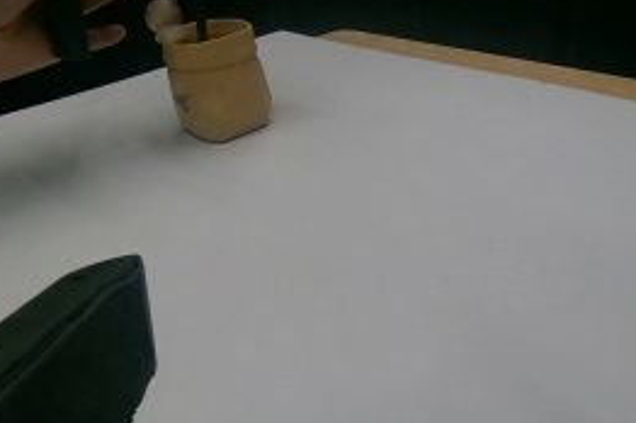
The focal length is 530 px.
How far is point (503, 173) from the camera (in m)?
0.333
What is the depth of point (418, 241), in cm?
28.2
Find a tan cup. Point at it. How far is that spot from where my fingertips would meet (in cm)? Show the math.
Where the fingertips would meet: at (402, 266), depth ~ 11.2 cm
Tan cup: at (217, 74), depth ~ 39.0 cm
Forward = object depth - fingertip depth = 39.0 - 11.2 = 27.8 cm
Right of the fingertips ~ -11.5 cm
Down from the fingertips ~ -12.6 cm
Total distance = sqrt(forward**2 + right**2 + down**2) = sqrt(27.8**2 + (-11.5)**2 + (-12.6)**2) = 32.6 cm
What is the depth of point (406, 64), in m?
0.533
